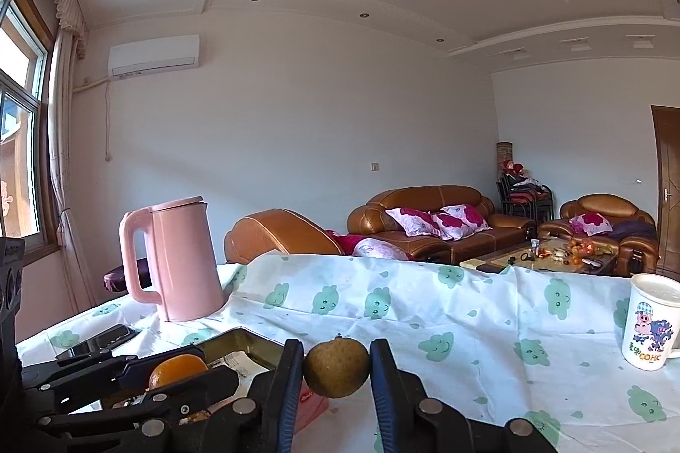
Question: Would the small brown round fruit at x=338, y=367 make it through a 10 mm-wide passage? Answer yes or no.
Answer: no

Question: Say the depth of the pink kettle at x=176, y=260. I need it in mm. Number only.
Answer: 488

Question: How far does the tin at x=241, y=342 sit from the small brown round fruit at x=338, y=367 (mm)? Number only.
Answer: 292

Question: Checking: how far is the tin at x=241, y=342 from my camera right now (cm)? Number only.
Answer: 36.7

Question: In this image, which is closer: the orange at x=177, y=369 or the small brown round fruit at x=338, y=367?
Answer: small brown round fruit

